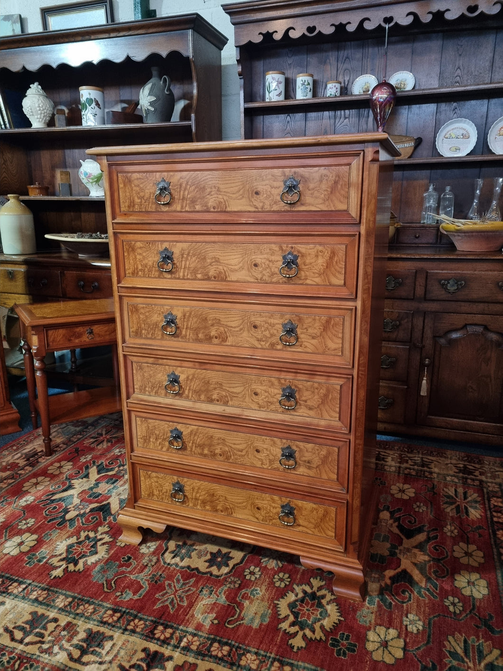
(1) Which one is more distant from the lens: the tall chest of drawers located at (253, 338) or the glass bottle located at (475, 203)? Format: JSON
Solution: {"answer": "glass bottle"}
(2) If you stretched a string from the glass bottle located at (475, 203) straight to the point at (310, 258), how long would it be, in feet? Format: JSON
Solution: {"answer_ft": 4.2}
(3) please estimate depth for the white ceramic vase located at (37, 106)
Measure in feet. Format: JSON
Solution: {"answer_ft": 10.1}
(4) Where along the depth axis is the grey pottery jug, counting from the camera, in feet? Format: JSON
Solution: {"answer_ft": 9.4}
